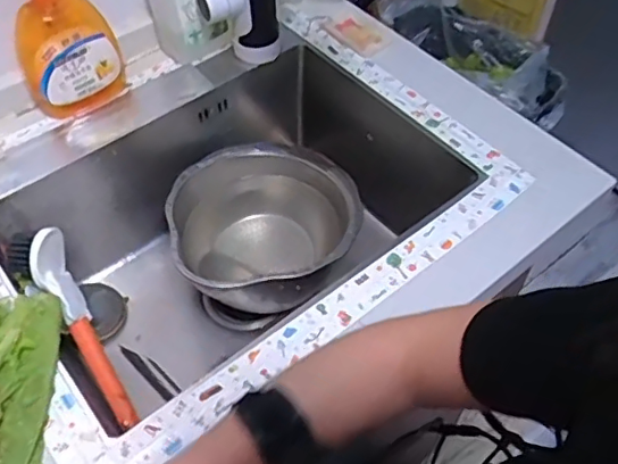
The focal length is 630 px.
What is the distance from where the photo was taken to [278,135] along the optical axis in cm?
96.4

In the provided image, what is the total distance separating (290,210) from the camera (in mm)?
805

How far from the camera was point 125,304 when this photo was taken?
2.614 feet

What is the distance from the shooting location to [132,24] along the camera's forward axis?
77.3cm

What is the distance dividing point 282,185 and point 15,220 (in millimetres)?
312

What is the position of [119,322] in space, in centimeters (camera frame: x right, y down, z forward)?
(-23.2, 11.1, 77.5)

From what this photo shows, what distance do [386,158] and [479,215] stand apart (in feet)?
0.78

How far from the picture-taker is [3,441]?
48.5 cm

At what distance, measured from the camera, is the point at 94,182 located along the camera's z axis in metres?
0.74

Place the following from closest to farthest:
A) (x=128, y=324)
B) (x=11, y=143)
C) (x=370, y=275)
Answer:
(x=370, y=275)
(x=11, y=143)
(x=128, y=324)

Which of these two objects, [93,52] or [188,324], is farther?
[188,324]

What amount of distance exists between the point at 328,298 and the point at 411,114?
0.864 ft

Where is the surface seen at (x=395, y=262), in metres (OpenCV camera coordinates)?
(0.084, 0.029, 0.612)

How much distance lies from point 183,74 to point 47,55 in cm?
18.1

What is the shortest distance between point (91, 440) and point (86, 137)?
374 mm

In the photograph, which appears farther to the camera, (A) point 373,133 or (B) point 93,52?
(A) point 373,133

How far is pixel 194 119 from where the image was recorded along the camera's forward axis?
776mm

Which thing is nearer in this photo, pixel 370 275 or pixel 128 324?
pixel 370 275

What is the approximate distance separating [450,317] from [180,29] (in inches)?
19.93

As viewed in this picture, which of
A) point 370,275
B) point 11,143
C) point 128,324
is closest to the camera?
point 370,275

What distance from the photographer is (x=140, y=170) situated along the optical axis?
0.78 metres

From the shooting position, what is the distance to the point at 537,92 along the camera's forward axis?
2.821 feet

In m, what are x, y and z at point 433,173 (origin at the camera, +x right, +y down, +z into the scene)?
(0.165, -0.078, 0.843)
